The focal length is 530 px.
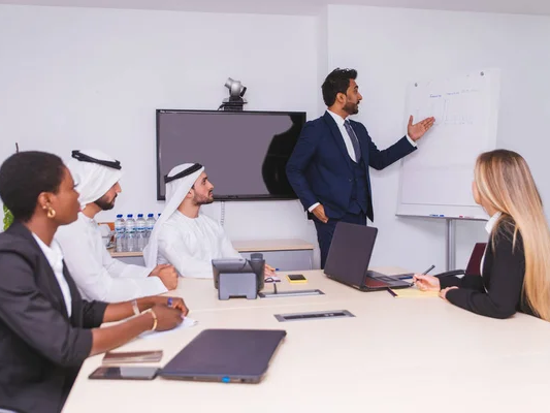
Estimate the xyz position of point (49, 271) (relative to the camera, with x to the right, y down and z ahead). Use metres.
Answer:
(-0.68, 0.19, 1.61)

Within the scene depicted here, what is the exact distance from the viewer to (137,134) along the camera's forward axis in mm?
4483

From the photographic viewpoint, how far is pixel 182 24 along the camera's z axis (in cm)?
452

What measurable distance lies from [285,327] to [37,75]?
352 centimetres

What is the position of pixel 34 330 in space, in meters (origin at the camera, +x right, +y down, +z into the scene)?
(-0.65, 0.33, 1.43)

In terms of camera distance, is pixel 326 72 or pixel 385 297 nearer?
pixel 385 297

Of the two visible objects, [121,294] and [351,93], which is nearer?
[121,294]

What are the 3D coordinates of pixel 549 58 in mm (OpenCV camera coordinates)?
(2483, -1339, 4779)

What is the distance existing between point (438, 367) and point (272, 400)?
0.48m

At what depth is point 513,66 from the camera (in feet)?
15.5

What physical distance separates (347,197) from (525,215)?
1962mm

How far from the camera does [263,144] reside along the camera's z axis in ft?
15.0

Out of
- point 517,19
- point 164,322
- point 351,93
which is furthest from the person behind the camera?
point 517,19

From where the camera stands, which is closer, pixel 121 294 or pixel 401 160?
pixel 121 294

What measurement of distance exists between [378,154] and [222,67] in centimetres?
153

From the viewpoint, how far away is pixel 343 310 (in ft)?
6.72

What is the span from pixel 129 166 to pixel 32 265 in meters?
3.05

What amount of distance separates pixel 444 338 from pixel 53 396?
1.21 m

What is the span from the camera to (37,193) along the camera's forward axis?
5.12ft

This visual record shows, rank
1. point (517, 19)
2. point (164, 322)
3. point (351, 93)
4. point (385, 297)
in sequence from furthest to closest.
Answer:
point (517, 19)
point (351, 93)
point (385, 297)
point (164, 322)

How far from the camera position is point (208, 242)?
3312mm

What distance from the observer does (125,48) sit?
4.44m

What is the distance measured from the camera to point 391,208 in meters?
4.59
